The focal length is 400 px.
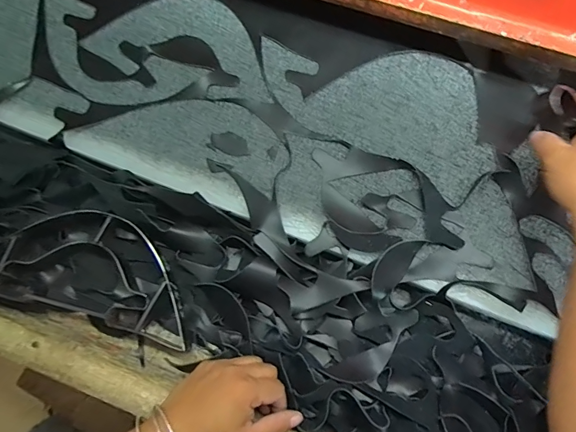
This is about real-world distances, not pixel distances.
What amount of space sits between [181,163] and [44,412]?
4.138ft

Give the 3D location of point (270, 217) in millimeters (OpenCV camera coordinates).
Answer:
(-18, 2, 470)

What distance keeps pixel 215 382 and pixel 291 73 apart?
0.365 metres

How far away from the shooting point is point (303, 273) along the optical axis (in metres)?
0.459

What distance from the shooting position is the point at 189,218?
0.531 meters

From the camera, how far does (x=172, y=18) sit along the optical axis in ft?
1.810

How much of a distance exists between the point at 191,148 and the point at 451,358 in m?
0.387

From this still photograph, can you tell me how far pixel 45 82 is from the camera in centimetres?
55.4

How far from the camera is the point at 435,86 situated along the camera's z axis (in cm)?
47.0

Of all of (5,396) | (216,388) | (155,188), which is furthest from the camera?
(5,396)

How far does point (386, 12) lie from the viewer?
17.41 inches

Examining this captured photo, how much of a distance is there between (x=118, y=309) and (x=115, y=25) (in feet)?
1.208

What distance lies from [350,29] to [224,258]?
13.53 inches

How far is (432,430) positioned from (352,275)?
0.173 m

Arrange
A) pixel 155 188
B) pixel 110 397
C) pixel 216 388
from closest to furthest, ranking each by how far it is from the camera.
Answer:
1. pixel 216 388
2. pixel 110 397
3. pixel 155 188

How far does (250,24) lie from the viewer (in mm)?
528

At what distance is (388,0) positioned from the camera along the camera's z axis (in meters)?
0.433

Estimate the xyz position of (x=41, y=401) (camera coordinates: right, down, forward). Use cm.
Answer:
(-76.2, 58.5, 135.3)

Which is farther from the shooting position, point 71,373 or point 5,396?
point 5,396

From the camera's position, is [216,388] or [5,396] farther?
[5,396]

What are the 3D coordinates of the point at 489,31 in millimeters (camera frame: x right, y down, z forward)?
(216, -198, 404)

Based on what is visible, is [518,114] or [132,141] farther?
[132,141]

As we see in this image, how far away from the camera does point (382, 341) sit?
0.425 metres
